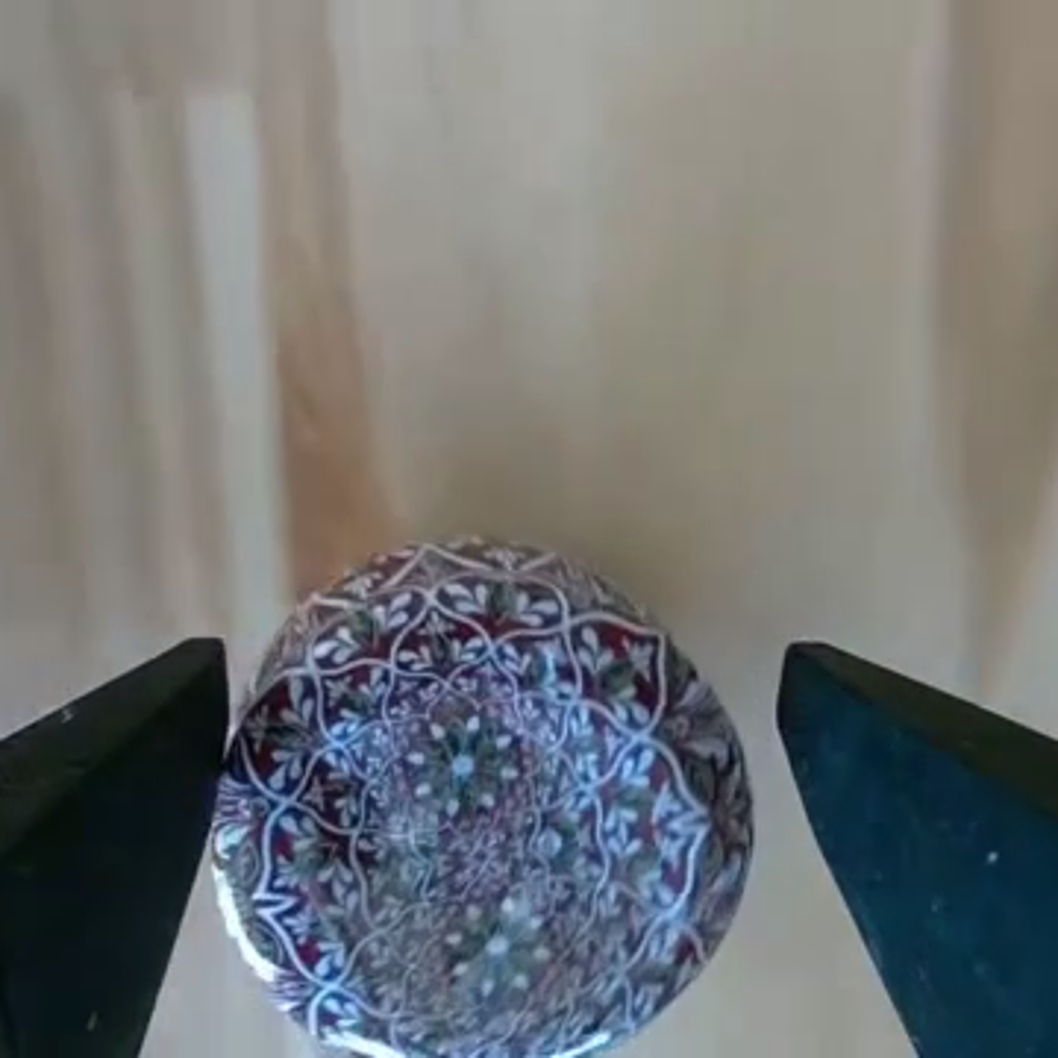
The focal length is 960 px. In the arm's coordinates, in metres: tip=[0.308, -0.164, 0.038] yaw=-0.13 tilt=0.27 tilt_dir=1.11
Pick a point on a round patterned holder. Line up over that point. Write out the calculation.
Round patterned holder: at (489, 792)
Spot straight below the gripper: (509, 703)
Error right in the image ≈ -0.003 m
Error up in the image ≈ -0.007 m
Image right, in the arm's axes = (cos(yaw), sin(yaw)) = (cos(-0.13), sin(-0.13)) = (0.992, -0.130)
Image up, in the arm's axes = (-sin(yaw), cos(yaw)) = (0.130, 0.992)
Move = error right × image right + error up × image up = -0.003 × (0.992, -0.130) + (-0.007) × (0.130, 0.992) = (-0.004, -0.007) m
Target = tip + move = (0.308, -0.164) + (-0.004, -0.007) = (0.304, -0.171) m
Length of the move = √((-0.004)² + (-0.007)²) = 0.008 m
Lined up already (within 0.02 m)? 0.008 < 0.02, so yes
